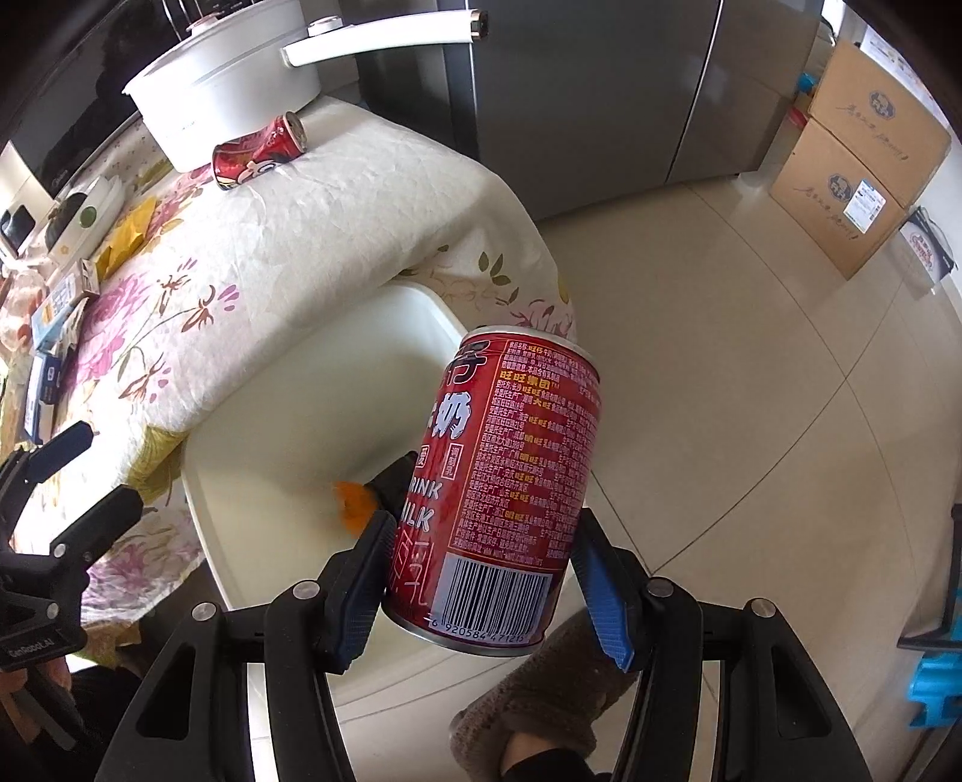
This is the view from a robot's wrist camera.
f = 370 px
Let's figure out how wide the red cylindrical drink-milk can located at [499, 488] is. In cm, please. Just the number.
4.6
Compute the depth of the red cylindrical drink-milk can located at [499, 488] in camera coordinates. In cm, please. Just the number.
8.6
